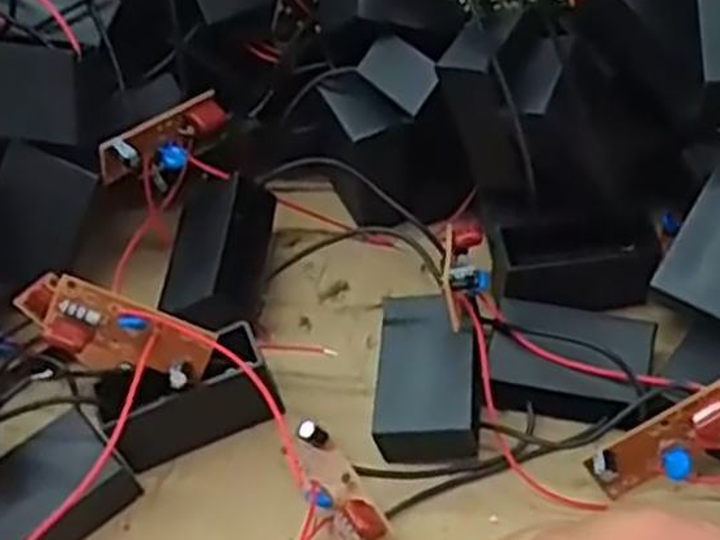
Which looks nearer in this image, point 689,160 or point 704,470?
point 704,470

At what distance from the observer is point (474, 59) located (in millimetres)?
271

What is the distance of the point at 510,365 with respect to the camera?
0.918 feet

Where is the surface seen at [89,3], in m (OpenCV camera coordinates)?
(-0.083, -0.083, 0.315)

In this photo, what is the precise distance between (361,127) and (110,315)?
93 mm

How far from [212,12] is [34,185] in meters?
0.082

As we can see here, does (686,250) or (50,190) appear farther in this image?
(50,190)

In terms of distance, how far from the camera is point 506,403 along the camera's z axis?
11.11 inches

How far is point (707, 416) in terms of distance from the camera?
24.7 centimetres

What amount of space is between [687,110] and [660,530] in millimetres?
143

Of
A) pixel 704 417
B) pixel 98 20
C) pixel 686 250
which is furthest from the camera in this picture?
pixel 98 20

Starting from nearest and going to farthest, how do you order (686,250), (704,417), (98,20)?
(704,417) < (686,250) < (98,20)

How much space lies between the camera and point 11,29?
30.5cm

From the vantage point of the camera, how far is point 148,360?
272mm

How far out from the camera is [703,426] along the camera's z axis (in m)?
0.248

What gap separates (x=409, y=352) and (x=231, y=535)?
0.073m

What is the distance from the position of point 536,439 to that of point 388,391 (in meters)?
0.045

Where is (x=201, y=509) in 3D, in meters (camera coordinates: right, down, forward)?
(-0.046, 0.069, 0.285)

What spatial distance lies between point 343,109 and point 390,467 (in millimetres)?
111

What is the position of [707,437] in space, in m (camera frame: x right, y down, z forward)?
(0.092, 0.044, 0.248)

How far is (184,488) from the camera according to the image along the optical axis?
11.42 inches

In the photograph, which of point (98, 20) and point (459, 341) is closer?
point (459, 341)

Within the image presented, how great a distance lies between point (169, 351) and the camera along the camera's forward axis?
27.8cm
